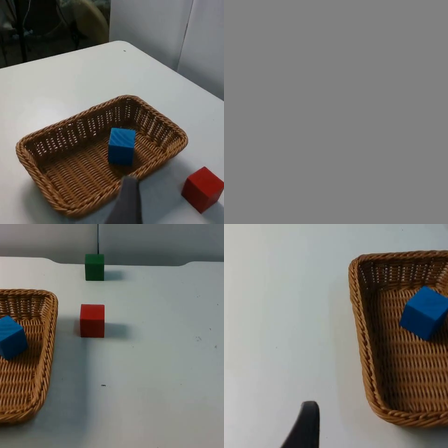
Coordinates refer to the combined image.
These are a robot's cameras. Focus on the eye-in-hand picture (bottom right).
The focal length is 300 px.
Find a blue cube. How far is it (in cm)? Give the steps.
Location: (426, 312)
Edge pixels: (413, 332), (436, 291)
Span in the image = √((436 − 413)² + (332 − 291)²) = 47 px
Real span ≈ 6.8 cm
Distance = focal length × real span ÷ span in the image = 300 × 6.8 ÷ 47 = 43.4 cm
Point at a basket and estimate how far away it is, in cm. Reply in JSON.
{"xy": [363, 335], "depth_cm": 41.3}
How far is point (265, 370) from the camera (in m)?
0.46
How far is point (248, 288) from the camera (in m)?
0.58
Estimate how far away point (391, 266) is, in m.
0.52
